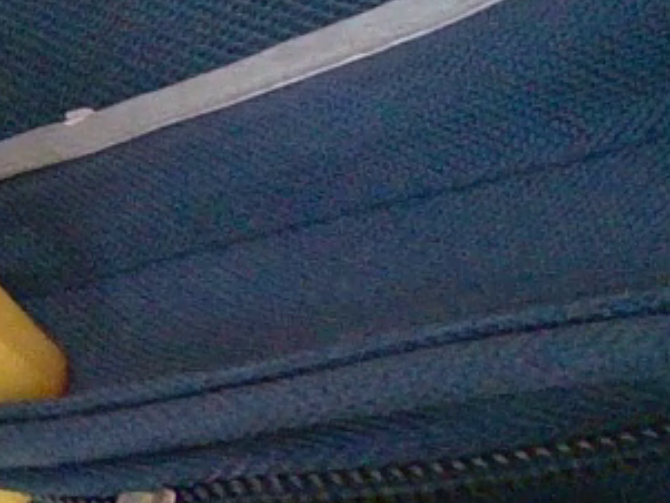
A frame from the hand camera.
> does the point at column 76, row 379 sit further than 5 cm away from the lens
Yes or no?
Yes
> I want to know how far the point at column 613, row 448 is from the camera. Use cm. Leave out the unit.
7.0
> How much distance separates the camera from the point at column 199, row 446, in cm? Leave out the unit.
7.5
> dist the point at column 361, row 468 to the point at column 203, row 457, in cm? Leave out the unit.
1.4
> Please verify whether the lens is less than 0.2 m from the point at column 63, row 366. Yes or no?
Yes
